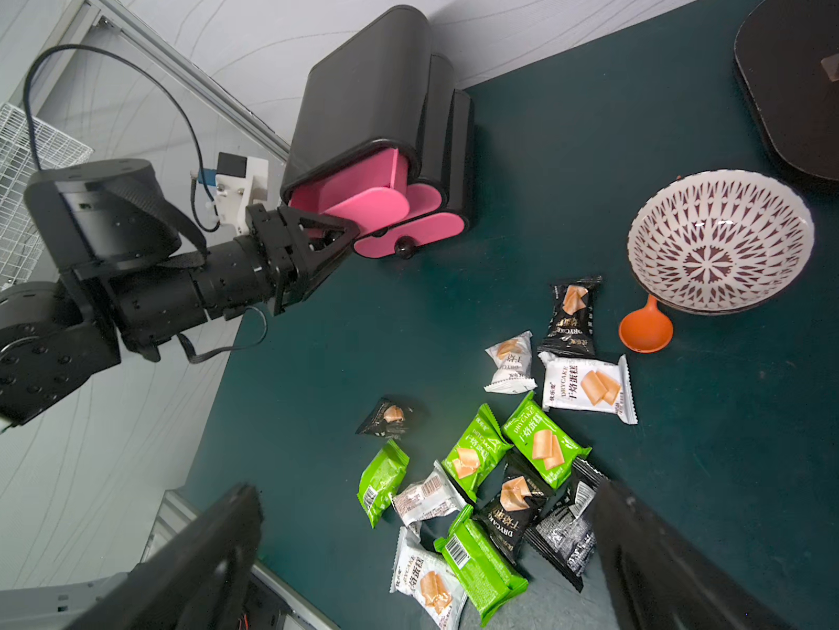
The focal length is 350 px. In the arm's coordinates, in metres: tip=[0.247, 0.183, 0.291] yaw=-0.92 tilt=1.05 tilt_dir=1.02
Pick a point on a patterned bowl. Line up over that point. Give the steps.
Patterned bowl: pixel (721, 245)
Spot straight below the gripper: (595, 507)
Error right in the picture ≈ 0.146 m
Error up in the picture ≈ 0.190 m
Picture right, in the arm's axes = (cos(yaw), sin(yaw)) = (cos(-0.92), sin(-0.92)) = (0.606, -0.796)
Picture up, in the arm's axes = (-sin(yaw), cos(yaw)) = (0.796, 0.606)
Move = error right · picture right + error up · picture up = 0.146 · (0.606, -0.796) + 0.190 · (0.796, 0.606) = (0.240, -0.001) m
New position = tip + move = (0.247, 0.183) + (0.240, -0.001) = (0.487, 0.182) m
Distance to move = √(0.240² + (-0.001)²) = 0.240 m
Lined up to begin with (within 0.02 m)? 0.240 ≥ 0.02, so no
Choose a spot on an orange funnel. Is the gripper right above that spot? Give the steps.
Orange funnel: pixel (646, 329)
Spot straight below the gripper: (595, 507)
Error right in the picture ≈ 0.074 m
Error up in the picture ≈ 0.137 m
Picture right, in the arm's axes = (cos(yaw), sin(yaw)) = (cos(-0.92), sin(-0.92)) = (0.606, -0.796)
Picture up, in the arm's axes = (-sin(yaw), cos(yaw)) = (0.796, 0.606)
Move = error right · picture right + error up · picture up = 0.074 · (0.606, -0.796) + 0.137 · (0.796, 0.606) = (0.154, 0.024) m
New position = tip + move = (0.247, 0.183) + (0.154, 0.024) = (0.401, 0.207) m
Distance to move = √(0.154² + 0.024²) = 0.156 m
Lined up (within 0.02 m)? 0.156 ≥ 0.02, so no
